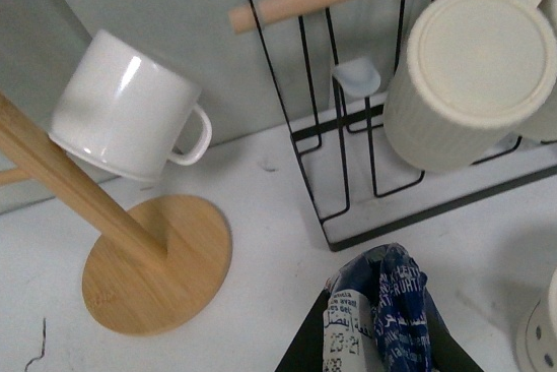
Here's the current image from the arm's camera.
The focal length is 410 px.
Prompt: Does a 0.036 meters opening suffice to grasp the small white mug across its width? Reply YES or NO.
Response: NO.

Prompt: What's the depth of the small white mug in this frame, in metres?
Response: 0.222 meters.

